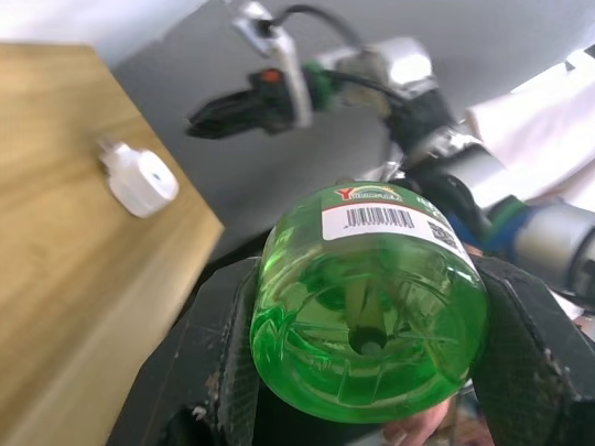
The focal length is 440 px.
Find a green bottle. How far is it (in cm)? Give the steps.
Location: (369, 325)
Endpoints: (259, 285), (485, 323)
Apparent size = √((485 − 259)² + (323 − 285)²) = 229 px
Real size ≈ 4.0 cm
Distance = focal length × real size / apparent size = 440 × 4.0 / 229 = 7.7 cm
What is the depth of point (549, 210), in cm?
32.2
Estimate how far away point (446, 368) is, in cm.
8.1
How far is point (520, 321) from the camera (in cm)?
6.8
